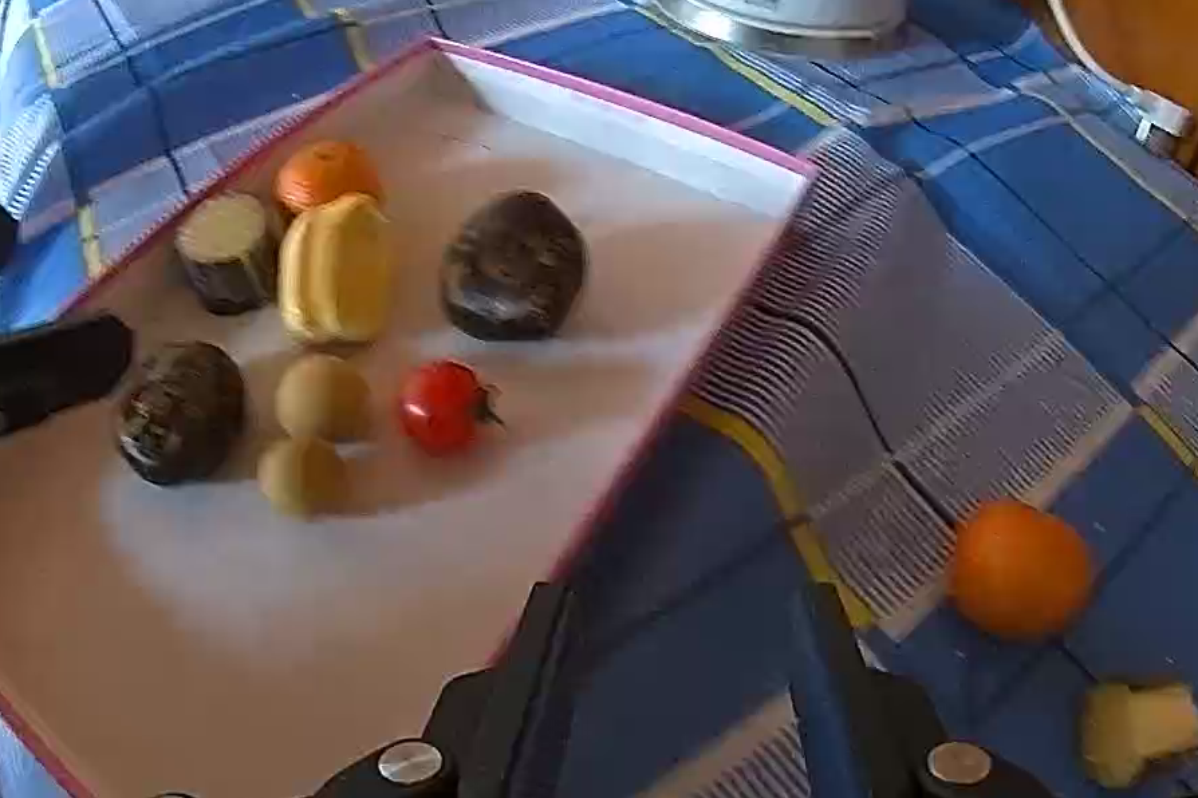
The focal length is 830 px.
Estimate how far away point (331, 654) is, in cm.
19.2
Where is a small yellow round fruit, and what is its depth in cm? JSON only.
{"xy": [323, 402], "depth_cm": 21.6}
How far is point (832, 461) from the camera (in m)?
0.247
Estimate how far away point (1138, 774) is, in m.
0.179
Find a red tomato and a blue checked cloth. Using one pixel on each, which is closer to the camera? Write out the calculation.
Red tomato: at (442, 402), depth: about 21.9 cm
Blue checked cloth: at (1001, 300), depth: about 31.2 cm
Compare the depths: 21.9 < 31.2
Closer: red tomato
